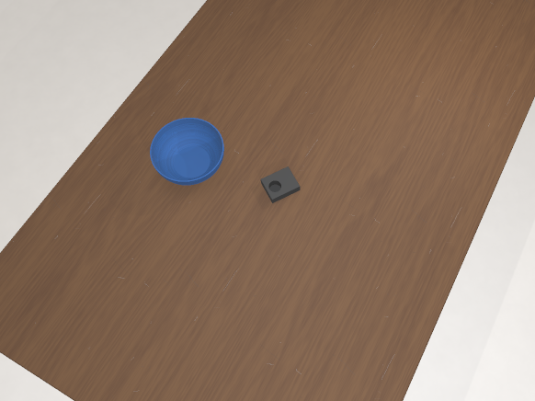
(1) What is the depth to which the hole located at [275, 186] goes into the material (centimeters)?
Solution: 1.8
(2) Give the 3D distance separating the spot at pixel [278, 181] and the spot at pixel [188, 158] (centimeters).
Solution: 20.2
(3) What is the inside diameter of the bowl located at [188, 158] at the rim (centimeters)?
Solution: 14.5
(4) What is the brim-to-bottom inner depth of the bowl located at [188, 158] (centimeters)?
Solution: 5.6
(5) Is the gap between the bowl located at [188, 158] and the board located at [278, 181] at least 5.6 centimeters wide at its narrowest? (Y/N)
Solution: Y
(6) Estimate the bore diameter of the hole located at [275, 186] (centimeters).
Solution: 2.6
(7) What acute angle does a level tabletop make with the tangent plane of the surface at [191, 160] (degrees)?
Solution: 0
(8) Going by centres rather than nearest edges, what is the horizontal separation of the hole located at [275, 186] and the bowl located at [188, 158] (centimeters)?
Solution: 19.1
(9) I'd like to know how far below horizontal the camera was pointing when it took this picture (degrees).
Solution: 66
